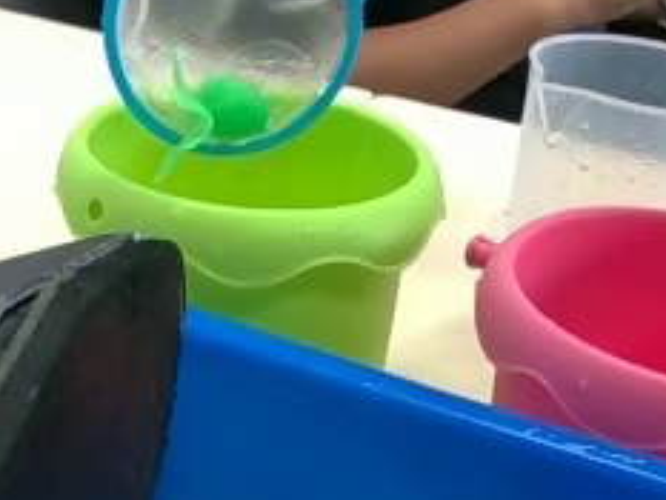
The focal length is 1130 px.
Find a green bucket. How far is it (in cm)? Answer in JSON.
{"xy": [298, 235], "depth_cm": 28.7}
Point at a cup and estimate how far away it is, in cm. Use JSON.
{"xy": [633, 121], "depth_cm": 35.6}
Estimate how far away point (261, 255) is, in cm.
28.5
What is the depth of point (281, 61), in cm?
32.2
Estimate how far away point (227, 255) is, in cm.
28.4
